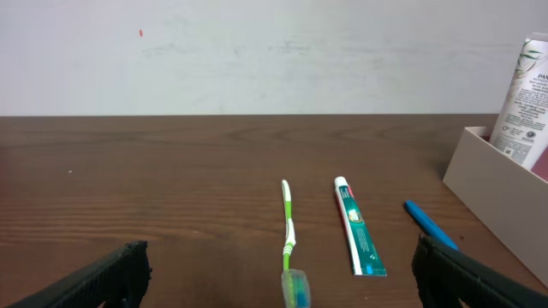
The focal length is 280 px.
Prompt: Which side of the toothbrush near (295, 287) is the inner side, facing the tube near (520, 131), in the image, left or right?
[1] right [2] left
Response: [1]

Prompt: For the toothbrush near (295, 287) to have a smaller x coordinate than the tube near (520, 131), which way must the x-axis increase across the image: left or right?
[1] left [2] right
Response: [2]

Prompt: In a NumPy image array indexed as img[row, col] with row 0 at the top, is the row index of the tube near (520, 131) smaller than that of the toothbrush near (295, 287)?
[1] no [2] yes
Response: [2]

